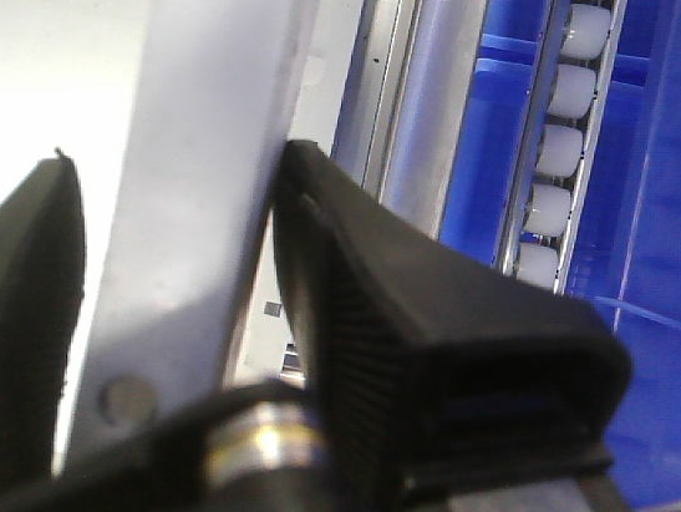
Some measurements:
Looking through the camera, pixel <665, 263> is about 29.7 cm away.
Between pixel <394, 426> and pixel <240, 319>, the lens is nearest to pixel <394, 426>.
Relative to the camera, pixel <171, 354> sits at a depth of 8.8 cm.
Between pixel <141, 152> and pixel <426, 111>, the one closer to the camera is pixel <141, 152>.
